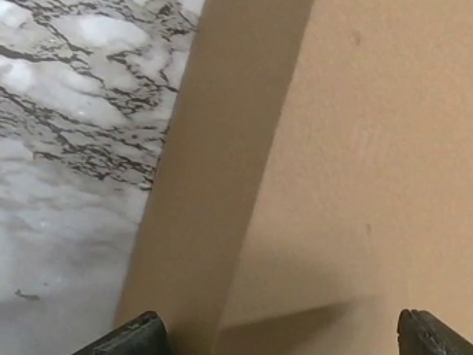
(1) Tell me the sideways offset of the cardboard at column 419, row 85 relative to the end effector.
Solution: right 0.039 m
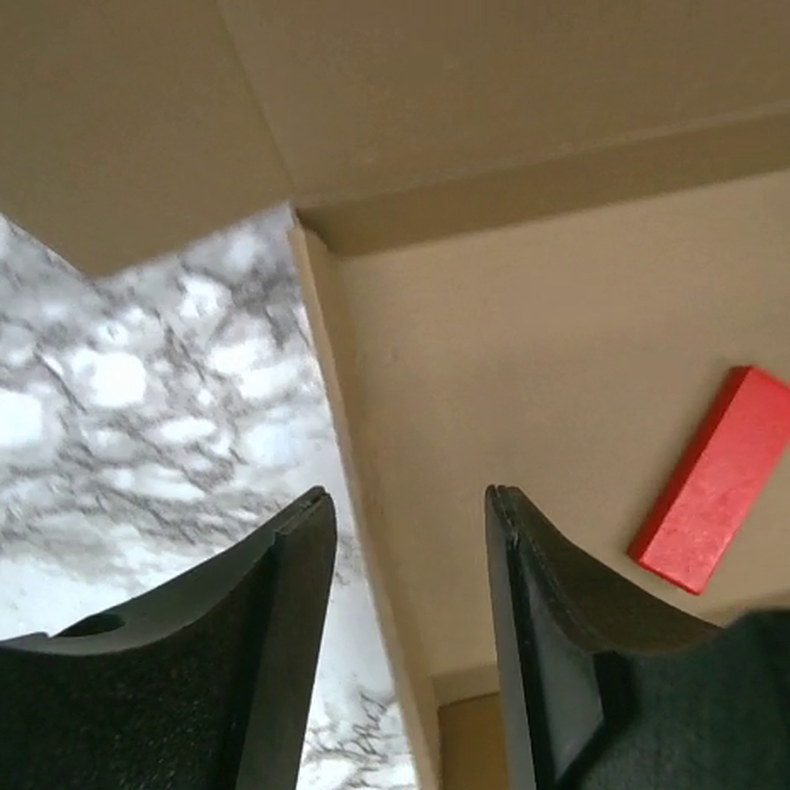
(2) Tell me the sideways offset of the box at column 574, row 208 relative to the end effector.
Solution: right 0.058 m
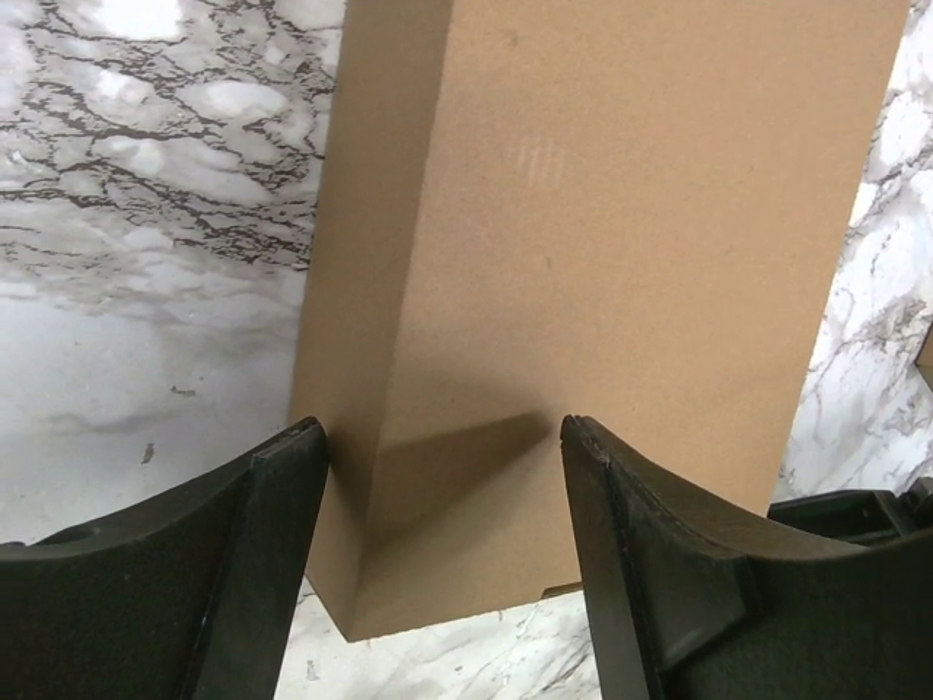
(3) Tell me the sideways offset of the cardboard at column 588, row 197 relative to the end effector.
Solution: right 0.036 m
